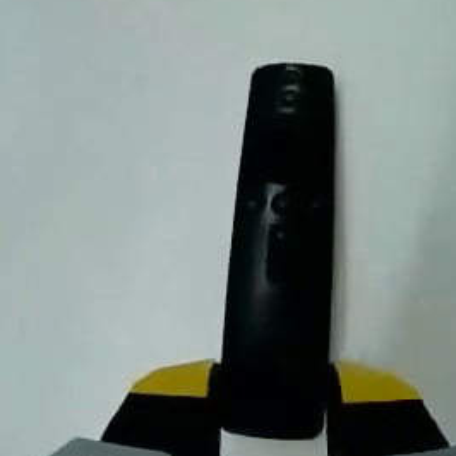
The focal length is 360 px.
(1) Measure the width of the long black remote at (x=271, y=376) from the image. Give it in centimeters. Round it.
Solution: 3 cm
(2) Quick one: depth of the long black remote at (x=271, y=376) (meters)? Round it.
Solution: 0.10 m
